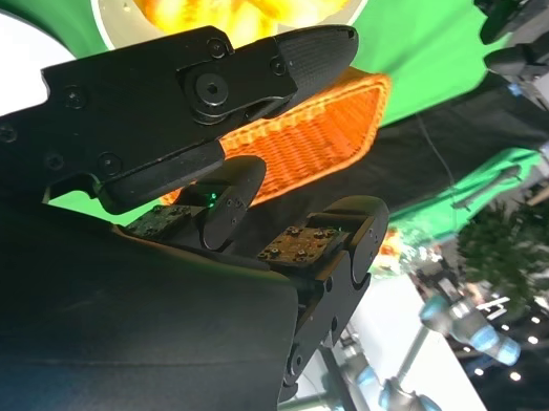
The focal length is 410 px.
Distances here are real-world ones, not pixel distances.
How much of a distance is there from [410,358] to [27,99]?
57.79 inches

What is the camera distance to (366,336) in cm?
178.6

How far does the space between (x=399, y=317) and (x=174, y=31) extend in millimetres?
1764

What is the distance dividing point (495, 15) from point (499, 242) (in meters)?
4.00

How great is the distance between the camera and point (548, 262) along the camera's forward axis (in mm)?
3676

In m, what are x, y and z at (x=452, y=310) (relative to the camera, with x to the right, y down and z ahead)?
(0.494, 0.292, 1.102)

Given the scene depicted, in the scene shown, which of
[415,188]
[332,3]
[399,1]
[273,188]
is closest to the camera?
[332,3]

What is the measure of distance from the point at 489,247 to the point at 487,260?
0.419 ft

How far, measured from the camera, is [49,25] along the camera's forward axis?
325 mm

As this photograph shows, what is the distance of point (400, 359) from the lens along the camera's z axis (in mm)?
1738

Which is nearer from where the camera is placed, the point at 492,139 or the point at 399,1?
the point at 399,1

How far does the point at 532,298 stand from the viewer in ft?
11.84

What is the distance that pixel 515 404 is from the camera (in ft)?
13.21

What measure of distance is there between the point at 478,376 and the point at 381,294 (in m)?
3.22

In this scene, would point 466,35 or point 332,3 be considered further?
point 466,35

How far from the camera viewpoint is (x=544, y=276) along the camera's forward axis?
3.64 meters

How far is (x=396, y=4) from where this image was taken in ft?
1.55

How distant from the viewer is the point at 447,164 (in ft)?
3.33

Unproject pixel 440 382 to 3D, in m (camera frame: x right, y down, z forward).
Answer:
(0.720, 0.768, 1.736)

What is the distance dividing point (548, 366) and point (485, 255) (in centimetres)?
150.5

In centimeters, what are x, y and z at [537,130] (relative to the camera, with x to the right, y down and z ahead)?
(69.2, -19.7, 101.4)

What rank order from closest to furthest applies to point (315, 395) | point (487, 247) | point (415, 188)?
point (415, 188), point (315, 395), point (487, 247)
